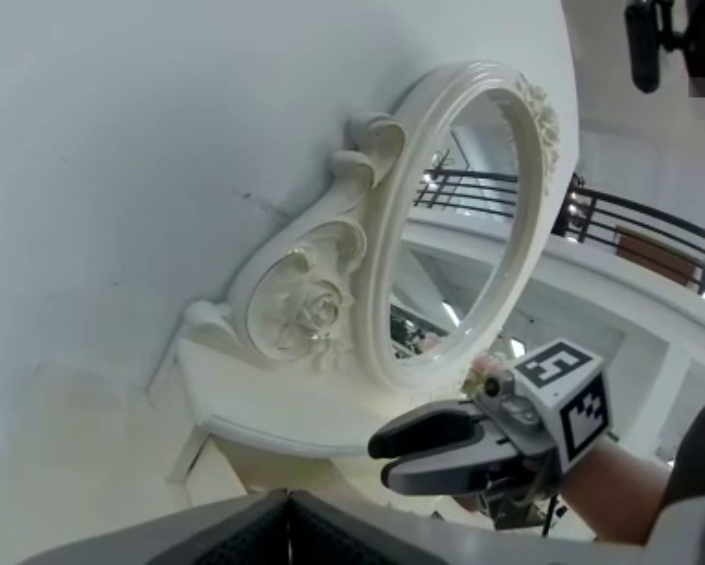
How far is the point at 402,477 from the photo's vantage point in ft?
0.560

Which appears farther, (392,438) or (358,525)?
(392,438)

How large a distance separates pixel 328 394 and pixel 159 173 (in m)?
0.353

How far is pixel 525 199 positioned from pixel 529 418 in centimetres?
66.5

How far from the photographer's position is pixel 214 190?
0.862ft

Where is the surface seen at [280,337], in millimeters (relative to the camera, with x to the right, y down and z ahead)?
(-83, 63, 312)

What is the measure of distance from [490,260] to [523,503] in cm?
315.3

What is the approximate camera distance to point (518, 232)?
2.327 ft

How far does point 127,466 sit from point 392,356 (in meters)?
0.395

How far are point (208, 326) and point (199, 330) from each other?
1.0 cm

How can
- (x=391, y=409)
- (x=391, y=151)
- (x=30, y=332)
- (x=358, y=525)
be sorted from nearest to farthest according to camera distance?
1. (x=358, y=525)
2. (x=30, y=332)
3. (x=391, y=151)
4. (x=391, y=409)

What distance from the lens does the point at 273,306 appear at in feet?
0.976

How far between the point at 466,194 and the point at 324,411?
4587 mm

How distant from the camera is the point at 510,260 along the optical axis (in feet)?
2.330

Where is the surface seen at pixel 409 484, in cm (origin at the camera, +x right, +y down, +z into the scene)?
(4.8, 14.1, 16.9)

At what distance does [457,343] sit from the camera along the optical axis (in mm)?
649

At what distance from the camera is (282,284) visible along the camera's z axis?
297mm

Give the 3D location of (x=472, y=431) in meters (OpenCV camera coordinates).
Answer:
(0.107, 0.120, 0.213)

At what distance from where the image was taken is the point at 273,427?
0.186 metres

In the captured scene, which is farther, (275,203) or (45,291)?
(275,203)

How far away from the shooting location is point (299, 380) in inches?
13.70

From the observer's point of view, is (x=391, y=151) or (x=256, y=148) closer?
(x=256, y=148)

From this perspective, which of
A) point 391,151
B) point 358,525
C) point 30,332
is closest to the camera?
point 358,525
